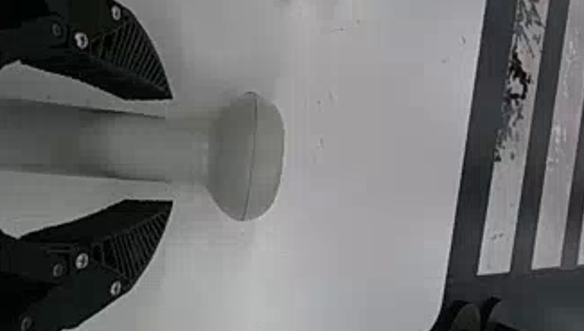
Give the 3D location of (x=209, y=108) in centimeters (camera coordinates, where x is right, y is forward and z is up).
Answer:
(-5.2, 24.3, 3.6)

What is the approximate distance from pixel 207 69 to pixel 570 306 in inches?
151.92

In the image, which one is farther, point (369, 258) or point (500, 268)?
point (500, 268)

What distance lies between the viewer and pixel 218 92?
24.5 centimetres

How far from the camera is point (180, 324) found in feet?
0.817

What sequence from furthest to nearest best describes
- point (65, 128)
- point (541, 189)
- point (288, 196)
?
point (541, 189) → point (288, 196) → point (65, 128)

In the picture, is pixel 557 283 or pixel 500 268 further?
pixel 557 283

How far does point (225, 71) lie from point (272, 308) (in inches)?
6.86

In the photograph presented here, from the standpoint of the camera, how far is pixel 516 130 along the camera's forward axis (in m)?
2.217

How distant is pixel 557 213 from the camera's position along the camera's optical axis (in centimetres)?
276.4

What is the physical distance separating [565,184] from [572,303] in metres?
1.061

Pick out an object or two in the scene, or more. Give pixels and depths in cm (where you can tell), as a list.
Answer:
- white counter [365,114]: 33.0 cm
- gray scanner [248,157]

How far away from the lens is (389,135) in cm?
35.2

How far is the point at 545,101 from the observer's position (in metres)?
2.431

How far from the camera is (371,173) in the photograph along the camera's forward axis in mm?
343

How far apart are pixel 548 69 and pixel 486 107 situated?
83.8 centimetres

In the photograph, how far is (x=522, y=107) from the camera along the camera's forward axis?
7.322 ft

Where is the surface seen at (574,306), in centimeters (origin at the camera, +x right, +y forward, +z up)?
(229.3, 319.2, -114.7)
